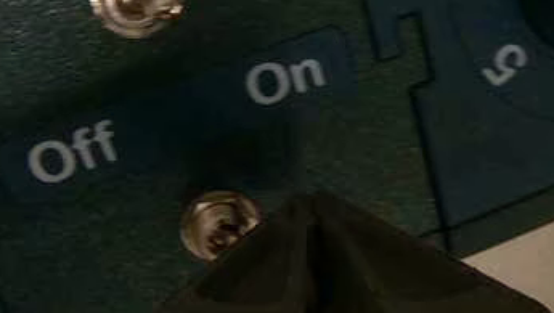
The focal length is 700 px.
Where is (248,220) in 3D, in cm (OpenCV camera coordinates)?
(-0.6, 1.4, 15.5)

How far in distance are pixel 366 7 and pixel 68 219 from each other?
0.077m

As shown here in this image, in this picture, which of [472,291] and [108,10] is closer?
[472,291]

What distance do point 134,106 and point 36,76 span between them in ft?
0.066

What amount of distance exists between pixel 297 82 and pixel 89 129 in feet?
0.146

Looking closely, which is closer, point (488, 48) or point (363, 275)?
point (363, 275)

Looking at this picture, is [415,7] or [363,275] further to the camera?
[415,7]

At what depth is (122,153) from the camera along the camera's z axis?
14.5cm

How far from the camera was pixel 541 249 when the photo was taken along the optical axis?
28.4 cm

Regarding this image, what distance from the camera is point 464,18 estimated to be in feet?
0.494

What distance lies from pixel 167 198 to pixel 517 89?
0.083 meters

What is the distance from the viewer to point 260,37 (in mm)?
143

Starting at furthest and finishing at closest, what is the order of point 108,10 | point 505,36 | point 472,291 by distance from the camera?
point 505,36 > point 108,10 > point 472,291

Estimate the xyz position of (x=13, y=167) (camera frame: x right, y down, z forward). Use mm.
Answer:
(-53, 2, 141)

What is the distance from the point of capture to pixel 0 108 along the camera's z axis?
136 mm

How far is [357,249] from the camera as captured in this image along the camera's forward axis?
0.107m

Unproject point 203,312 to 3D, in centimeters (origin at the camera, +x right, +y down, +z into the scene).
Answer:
(-0.9, 1.9, 8.7)

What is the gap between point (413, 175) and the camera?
0.162 metres

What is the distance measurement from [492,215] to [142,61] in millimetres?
92

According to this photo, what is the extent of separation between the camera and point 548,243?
11.13 inches

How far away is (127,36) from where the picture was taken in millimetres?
136

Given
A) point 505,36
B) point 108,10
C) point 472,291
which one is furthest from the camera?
point 505,36

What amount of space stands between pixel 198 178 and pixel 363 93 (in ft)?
0.132
